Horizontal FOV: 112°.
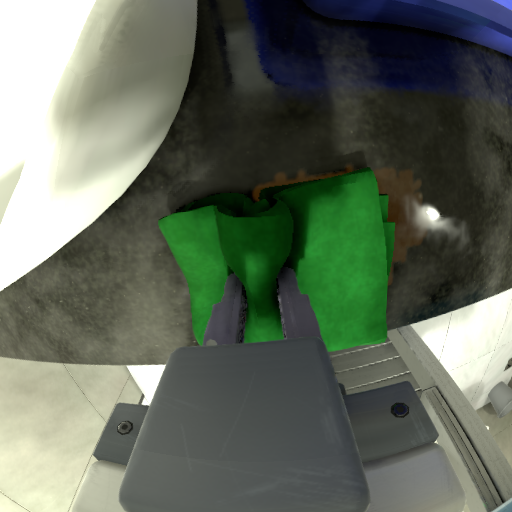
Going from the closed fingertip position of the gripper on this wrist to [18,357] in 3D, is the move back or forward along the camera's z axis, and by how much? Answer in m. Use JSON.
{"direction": "forward", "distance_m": 0.060}

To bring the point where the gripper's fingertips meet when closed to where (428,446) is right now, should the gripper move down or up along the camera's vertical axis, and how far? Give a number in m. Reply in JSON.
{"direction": "down", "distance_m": 0.023}

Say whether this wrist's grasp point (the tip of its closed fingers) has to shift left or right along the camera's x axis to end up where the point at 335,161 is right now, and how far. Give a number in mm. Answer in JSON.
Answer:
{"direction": "right", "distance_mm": 48}

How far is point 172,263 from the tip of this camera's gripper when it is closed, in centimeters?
6.5

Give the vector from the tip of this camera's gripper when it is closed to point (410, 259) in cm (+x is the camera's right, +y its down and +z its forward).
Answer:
(11.7, -1.4, 1.2)

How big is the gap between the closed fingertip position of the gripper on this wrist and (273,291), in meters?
0.028

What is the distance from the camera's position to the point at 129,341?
20.6 centimetres

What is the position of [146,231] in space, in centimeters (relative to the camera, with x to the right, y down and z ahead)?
(-7.7, -1.7, 17.2)

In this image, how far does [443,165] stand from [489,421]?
113.31 inches

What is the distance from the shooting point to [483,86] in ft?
0.415

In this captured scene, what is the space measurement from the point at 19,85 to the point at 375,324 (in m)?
0.315

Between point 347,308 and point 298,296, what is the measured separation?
0.198 feet

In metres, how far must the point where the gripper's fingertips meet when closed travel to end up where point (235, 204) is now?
0.052

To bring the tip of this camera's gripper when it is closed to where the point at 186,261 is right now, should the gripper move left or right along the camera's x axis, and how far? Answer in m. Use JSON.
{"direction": "left", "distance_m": 0.045}

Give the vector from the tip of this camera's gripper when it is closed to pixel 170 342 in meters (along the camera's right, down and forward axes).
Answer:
(-0.076, 0.056, 0.037)

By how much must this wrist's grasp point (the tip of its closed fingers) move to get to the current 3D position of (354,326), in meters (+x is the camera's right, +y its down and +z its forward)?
(0.065, 0.032, 0.001)

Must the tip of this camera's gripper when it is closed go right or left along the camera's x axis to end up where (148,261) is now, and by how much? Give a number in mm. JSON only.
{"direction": "left", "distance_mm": 82}

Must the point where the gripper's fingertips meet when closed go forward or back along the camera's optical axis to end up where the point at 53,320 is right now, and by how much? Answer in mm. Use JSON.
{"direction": "forward", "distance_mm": 34}

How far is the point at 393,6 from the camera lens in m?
0.084

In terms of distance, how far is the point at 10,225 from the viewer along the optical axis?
40mm
